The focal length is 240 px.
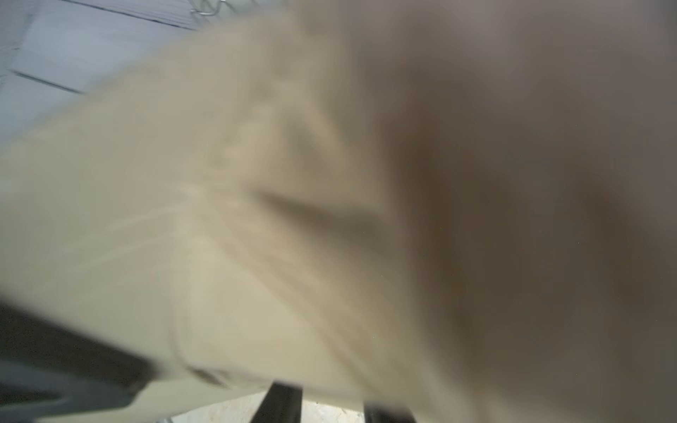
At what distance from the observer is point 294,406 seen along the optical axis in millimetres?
82

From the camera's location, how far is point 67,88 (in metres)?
0.409

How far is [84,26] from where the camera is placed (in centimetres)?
39.5

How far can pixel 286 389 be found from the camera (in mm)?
71

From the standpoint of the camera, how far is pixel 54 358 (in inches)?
1.80

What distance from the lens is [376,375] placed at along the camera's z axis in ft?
0.264

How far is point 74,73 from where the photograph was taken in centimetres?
40.7

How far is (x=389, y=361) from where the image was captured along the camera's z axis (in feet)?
0.289
